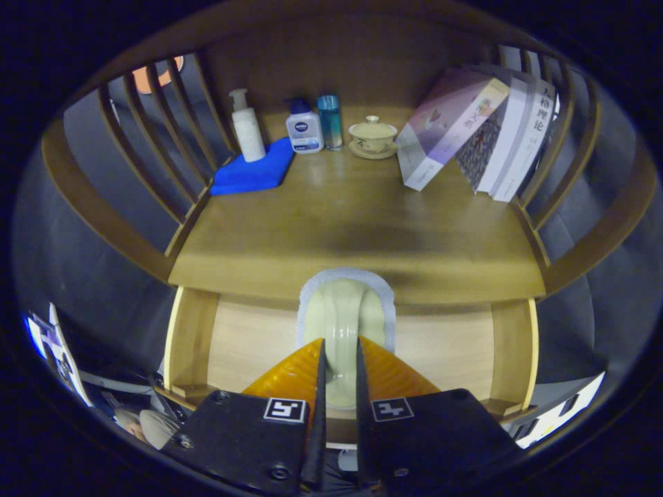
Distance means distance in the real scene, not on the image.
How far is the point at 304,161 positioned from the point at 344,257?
243mm

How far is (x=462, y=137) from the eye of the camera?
0.651 feet

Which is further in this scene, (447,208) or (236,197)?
(236,197)

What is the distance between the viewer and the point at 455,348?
273 millimetres

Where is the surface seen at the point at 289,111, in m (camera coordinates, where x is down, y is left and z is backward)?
(-0.294, 0.083, -0.334)

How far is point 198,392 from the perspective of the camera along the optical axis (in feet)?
0.724

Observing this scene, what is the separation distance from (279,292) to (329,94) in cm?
33.9

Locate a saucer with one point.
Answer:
(362, 154)

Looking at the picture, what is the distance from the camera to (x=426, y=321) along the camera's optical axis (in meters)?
0.306

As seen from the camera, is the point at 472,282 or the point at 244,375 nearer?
the point at 472,282

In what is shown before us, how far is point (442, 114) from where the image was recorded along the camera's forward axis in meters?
0.212

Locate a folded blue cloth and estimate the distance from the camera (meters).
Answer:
(255, 172), 0.337 meters

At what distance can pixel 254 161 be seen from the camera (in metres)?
0.379

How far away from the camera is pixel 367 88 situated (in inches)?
10.76

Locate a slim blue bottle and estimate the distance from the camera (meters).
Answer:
(330, 121), 0.326 meters

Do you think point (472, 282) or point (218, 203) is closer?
point (472, 282)

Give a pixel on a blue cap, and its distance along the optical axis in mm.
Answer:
(298, 107), 296 mm

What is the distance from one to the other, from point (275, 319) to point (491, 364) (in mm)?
373

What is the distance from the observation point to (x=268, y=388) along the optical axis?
0.250 ft

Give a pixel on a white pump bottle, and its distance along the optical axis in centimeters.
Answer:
(246, 128), 32.8 centimeters

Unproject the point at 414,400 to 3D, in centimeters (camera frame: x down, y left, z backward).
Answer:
(6.4, -2.9, -5.9)

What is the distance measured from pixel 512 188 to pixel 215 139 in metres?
0.540
